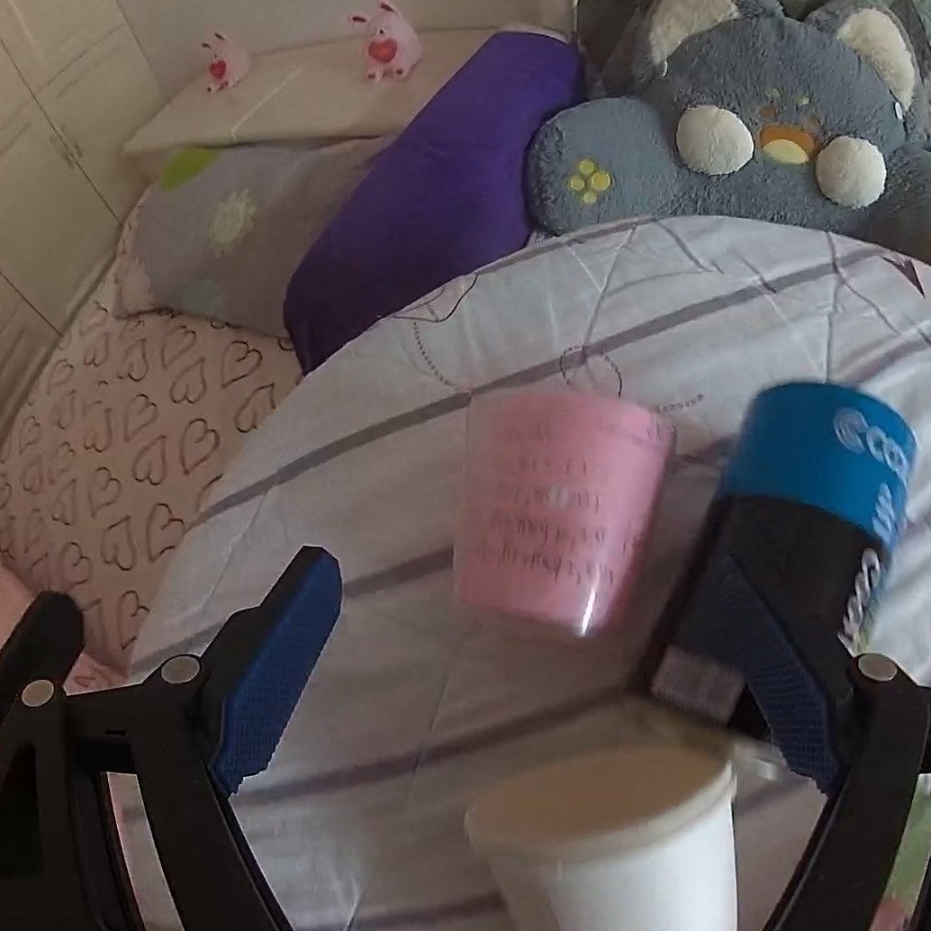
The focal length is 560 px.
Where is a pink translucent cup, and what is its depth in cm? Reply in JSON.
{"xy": [558, 515], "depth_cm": 15.1}
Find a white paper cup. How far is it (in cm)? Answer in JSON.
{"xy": [626, 866], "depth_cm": 9.1}
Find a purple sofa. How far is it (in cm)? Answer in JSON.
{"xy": [428, 191], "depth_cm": 54.1}
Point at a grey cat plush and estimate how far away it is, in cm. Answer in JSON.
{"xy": [761, 155], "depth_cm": 59.3}
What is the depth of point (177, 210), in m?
0.855
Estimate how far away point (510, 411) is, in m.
0.168
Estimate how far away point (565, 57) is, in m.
0.691
